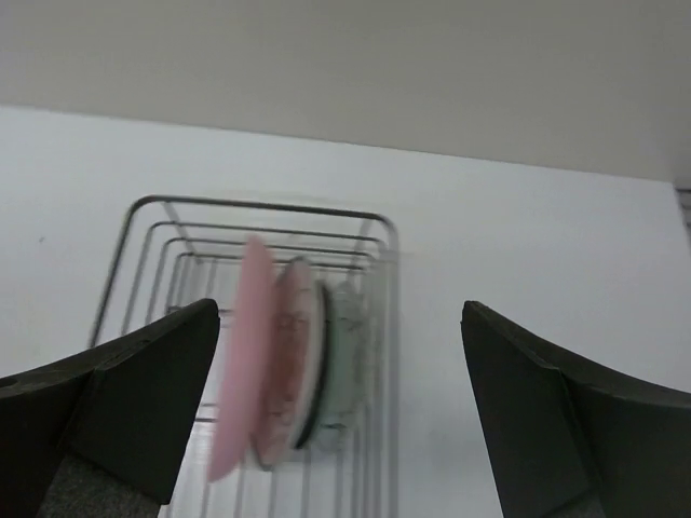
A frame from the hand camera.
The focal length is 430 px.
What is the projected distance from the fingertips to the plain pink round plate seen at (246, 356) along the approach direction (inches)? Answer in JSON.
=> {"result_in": 2.0}
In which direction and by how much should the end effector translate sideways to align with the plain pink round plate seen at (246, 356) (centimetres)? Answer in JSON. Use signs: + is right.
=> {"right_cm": -6.8}
